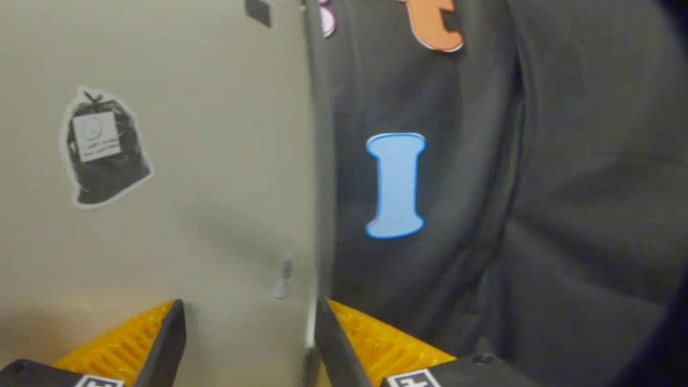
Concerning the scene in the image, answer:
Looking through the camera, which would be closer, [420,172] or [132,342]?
[132,342]

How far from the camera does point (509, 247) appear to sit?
0.831 meters

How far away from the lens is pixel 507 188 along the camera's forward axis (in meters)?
0.811

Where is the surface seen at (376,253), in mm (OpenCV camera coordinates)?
(90, 175, 808)

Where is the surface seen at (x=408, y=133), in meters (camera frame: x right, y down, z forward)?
(0.165, -0.163, 0.759)

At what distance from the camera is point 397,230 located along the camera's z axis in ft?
2.623

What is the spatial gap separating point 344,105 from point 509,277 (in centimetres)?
72.7

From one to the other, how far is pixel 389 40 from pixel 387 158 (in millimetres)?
347

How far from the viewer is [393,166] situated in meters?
0.768

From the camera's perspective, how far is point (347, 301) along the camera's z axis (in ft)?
2.738

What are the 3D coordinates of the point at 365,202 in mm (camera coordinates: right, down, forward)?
(53, 24, 779)

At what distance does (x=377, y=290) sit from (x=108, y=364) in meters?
0.818

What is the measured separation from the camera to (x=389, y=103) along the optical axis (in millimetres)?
742

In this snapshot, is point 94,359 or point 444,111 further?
point 444,111

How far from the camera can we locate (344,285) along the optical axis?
822 millimetres

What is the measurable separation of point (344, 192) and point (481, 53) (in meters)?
0.584

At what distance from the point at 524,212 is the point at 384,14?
0.707 meters

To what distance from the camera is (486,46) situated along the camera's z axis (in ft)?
2.401

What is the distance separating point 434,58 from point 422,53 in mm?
36

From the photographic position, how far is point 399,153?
764 mm
